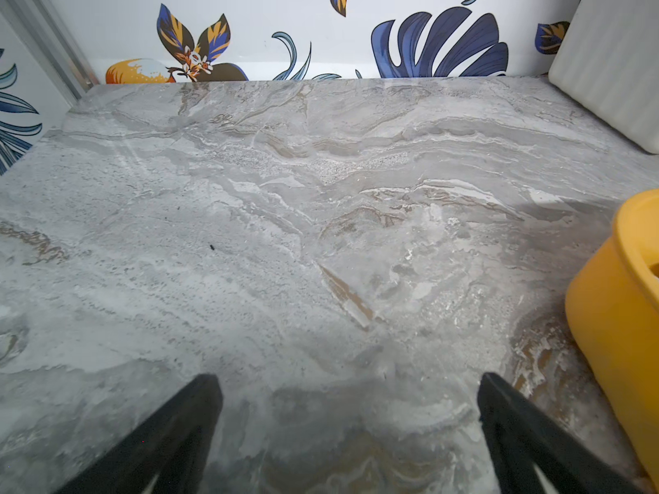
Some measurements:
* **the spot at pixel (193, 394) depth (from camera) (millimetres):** 88
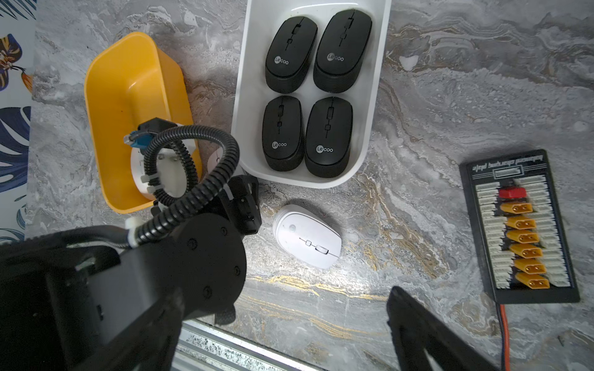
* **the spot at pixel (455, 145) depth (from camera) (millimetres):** 249
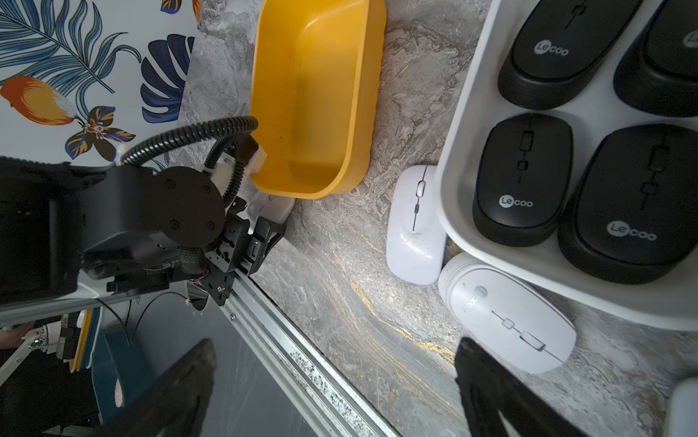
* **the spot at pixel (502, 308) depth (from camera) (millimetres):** 192
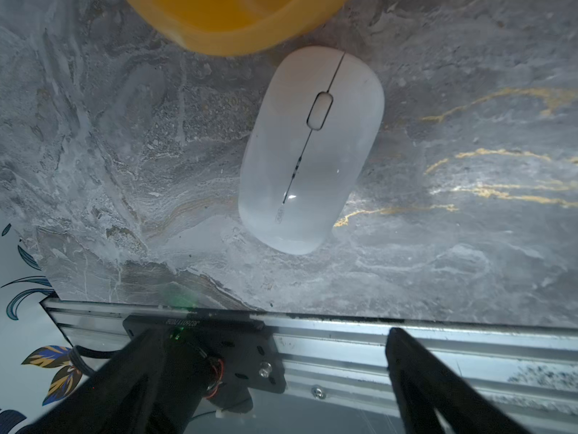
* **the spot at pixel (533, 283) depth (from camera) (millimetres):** 138
